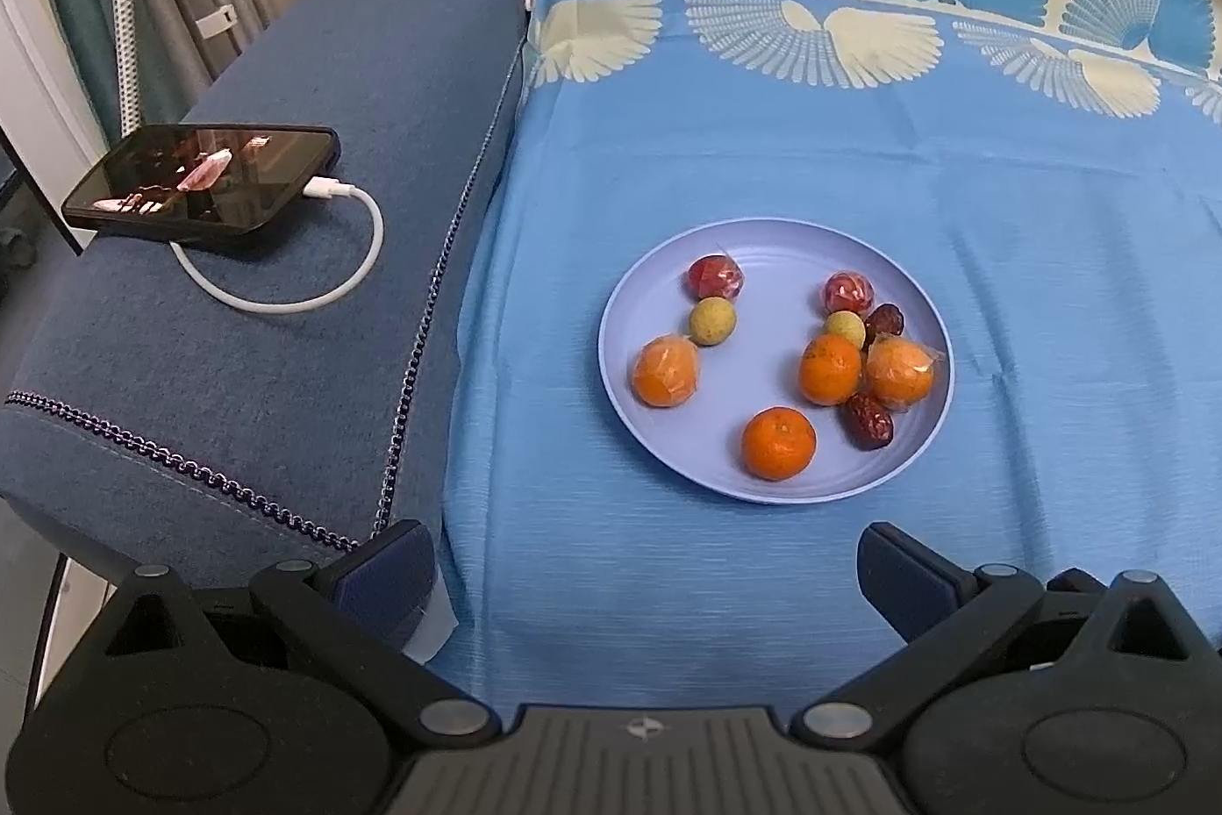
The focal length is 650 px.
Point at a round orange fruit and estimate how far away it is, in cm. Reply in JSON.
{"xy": [667, 367], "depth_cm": 34.3}
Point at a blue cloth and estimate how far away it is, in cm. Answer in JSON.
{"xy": [1130, 284], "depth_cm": 39.6}
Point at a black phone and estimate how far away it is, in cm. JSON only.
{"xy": [203, 185], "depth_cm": 24.3}
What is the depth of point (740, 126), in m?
0.523
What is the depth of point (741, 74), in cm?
57.2
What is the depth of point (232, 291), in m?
0.232
